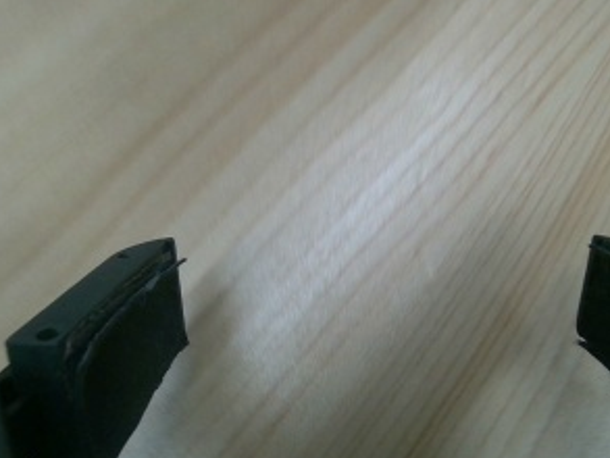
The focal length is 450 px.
distance camera the point at x=394, y=413
(A) 104 mm
(B) 58 mm
Answer: A
How much distance separates the camera from the point at x=329, y=88?
(A) 129 mm
(B) 181 mm
Answer: A
Say the depth of the point at x=586, y=55.
(A) 60 mm
(B) 127 mm
(C) 28 mm
Answer: B
